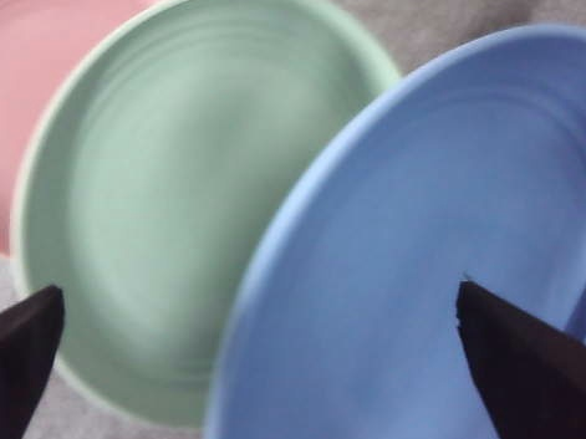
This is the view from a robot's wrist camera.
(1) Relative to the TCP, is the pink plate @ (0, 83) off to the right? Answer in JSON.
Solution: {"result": false}
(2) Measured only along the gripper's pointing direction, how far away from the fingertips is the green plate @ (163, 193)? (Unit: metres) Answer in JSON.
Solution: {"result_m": 0.122}
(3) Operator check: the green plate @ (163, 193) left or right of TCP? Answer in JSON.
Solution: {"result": "left"}
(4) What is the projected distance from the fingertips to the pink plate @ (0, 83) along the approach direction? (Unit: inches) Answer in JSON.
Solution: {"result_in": 9.9}
